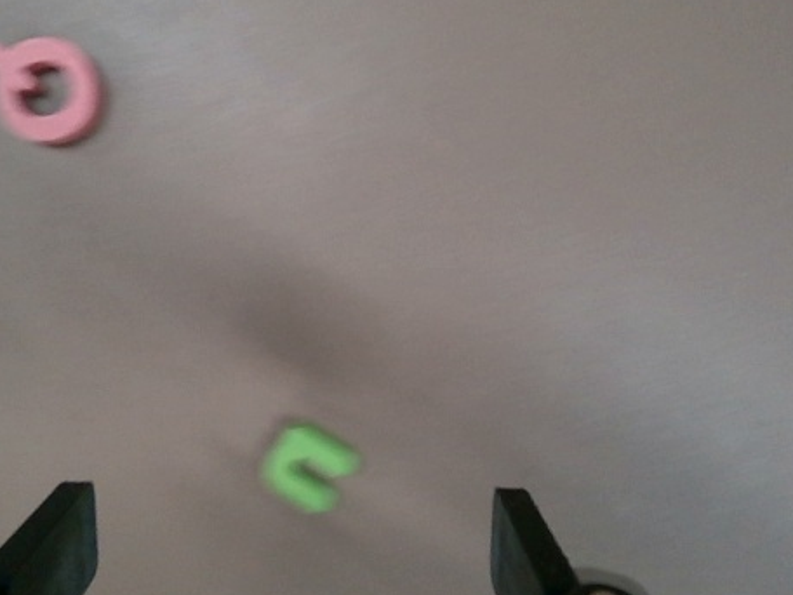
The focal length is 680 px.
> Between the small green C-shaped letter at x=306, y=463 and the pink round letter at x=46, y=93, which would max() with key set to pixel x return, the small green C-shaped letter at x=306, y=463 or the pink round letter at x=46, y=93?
the small green C-shaped letter
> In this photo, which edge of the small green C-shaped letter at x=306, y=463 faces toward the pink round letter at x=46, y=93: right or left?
left
